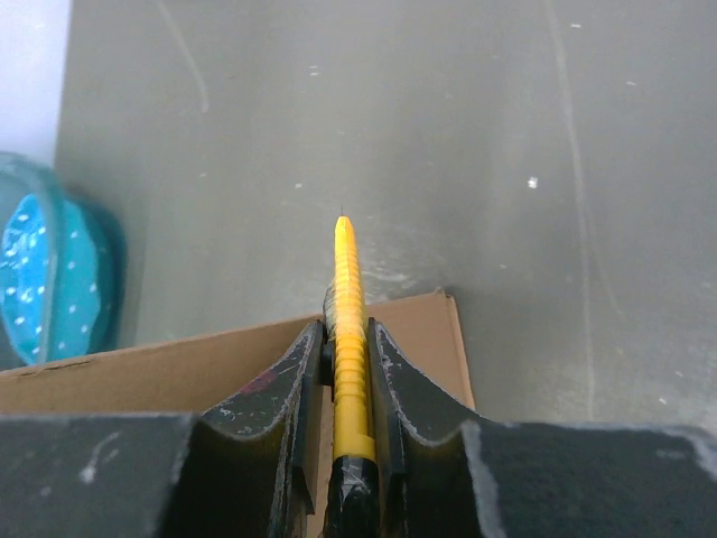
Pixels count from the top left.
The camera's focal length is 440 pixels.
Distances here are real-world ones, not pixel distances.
Straight-line distance, pixel (674, 257) to pixel (278, 64)? Answer: roughly 30.2cm
Tell me how far into the scene pixel (634, 391) sits, measured from the camera. Answer: roughly 23.5cm
Quick check: how far is pixel (697, 138) from pixel (326, 345)? Answer: roughly 22.2cm
Is pixel (278, 64) set back farther from the camera than pixel (674, 257)? Answer: yes
Of pixel (317, 146) and pixel (697, 138), which sits deeper in the scene? Answer: pixel (317, 146)
